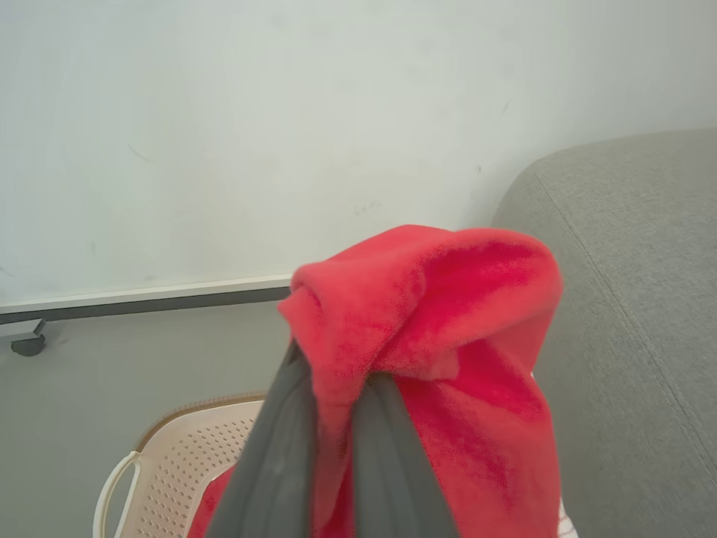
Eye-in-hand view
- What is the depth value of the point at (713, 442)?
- 204 mm.
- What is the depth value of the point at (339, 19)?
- 490 mm.
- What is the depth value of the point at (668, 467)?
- 215 mm.
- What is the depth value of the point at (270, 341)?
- 727 mm.
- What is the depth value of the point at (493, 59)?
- 515 mm.
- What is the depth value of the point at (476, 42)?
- 502 mm.
